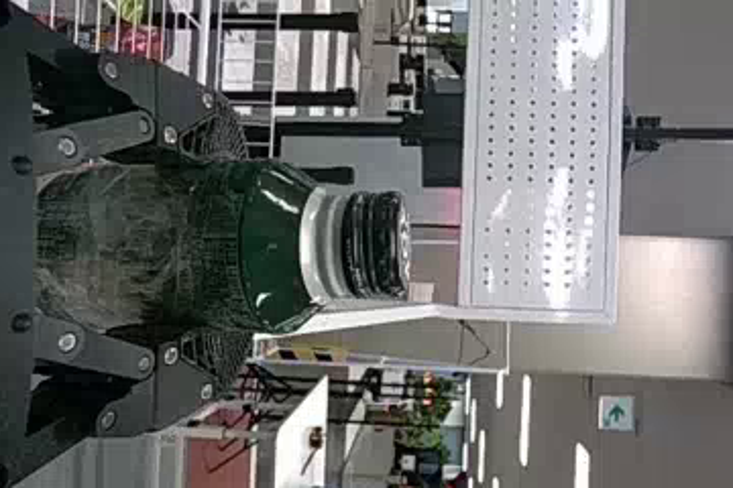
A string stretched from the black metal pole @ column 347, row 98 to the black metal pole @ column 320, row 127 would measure 32.9 cm.
